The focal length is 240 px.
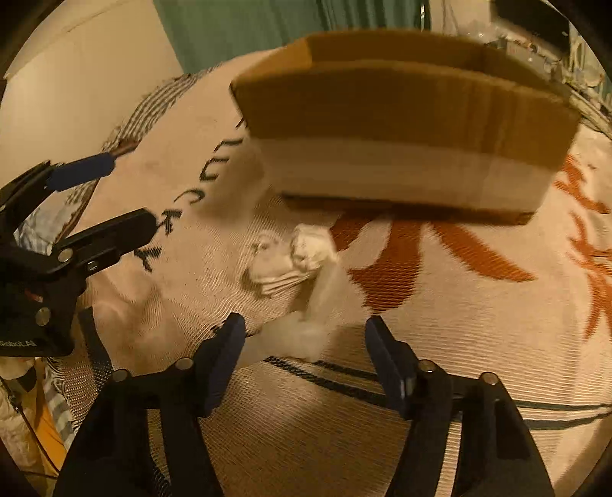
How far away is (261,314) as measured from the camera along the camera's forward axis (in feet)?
0.49

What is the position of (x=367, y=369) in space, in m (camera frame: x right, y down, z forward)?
(0.031, 0.057, 0.105)

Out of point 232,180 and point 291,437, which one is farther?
point 232,180

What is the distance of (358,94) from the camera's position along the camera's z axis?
3.42 inches

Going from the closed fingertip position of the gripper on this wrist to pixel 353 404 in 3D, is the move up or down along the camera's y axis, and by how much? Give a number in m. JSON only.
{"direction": "down", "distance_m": 0.034}

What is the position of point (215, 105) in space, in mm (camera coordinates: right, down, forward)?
(-142, -240, 299)

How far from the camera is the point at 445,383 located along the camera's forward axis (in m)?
0.06

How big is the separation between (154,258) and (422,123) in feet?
0.79

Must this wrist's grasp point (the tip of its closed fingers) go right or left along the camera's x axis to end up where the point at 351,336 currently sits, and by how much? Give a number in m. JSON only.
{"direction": "right", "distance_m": 0.024}

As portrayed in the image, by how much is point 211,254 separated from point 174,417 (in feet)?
0.49

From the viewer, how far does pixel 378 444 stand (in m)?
0.08

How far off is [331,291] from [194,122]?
31.8cm

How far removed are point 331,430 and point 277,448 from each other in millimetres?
30

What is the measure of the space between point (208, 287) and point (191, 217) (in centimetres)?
8.7

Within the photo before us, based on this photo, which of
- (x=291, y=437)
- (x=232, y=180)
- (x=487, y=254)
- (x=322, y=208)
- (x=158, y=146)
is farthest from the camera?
(x=158, y=146)

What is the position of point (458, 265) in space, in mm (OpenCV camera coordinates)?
(88, 5, 115)

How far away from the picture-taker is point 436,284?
11.5 centimetres

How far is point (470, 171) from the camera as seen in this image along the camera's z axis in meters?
0.10

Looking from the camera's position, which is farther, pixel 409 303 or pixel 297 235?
pixel 297 235

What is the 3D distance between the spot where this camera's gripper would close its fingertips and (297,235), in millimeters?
53

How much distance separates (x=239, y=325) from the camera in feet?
0.34

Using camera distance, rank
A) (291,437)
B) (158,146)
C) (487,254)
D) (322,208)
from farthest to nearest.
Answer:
(158,146)
(322,208)
(487,254)
(291,437)

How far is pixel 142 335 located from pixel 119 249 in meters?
0.13

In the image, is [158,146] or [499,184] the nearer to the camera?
[499,184]

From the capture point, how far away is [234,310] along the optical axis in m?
0.15

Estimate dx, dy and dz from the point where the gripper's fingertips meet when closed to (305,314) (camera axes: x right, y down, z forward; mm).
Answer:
(-1, -4, 2)

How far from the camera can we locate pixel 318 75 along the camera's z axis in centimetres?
8.3
